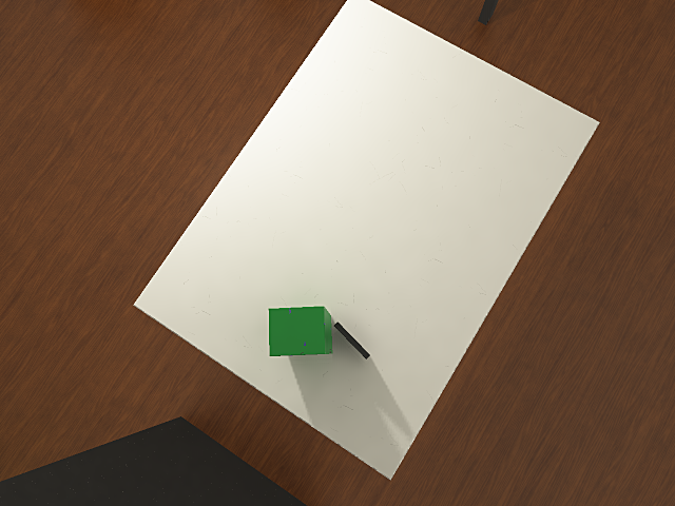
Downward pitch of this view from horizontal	79 deg
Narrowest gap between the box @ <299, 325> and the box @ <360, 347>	0.6 cm
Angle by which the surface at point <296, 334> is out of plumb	90 deg
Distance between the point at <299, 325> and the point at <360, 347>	15.6 cm
